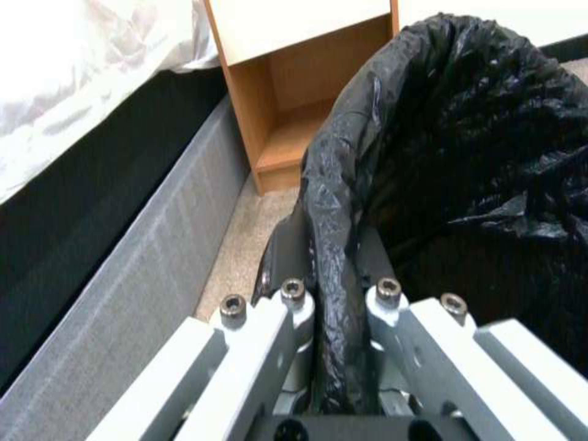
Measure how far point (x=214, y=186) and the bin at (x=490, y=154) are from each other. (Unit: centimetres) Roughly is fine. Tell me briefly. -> Best guess: 64 cm.
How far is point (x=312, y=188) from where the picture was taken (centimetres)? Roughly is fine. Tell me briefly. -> The camera is 11 cm from point (x=312, y=188).
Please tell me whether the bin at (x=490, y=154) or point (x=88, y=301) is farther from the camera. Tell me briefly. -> Point (x=88, y=301).
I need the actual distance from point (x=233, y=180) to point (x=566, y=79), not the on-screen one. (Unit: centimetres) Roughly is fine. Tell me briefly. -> approx 74 cm
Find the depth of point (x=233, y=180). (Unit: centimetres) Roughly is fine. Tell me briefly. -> I'd say 84 cm.
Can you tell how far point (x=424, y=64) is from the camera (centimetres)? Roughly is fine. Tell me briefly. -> 15 cm from the camera.
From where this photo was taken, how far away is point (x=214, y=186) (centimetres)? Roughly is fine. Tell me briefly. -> 73 cm, roughly.
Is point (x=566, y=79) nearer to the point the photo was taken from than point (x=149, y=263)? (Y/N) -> Y
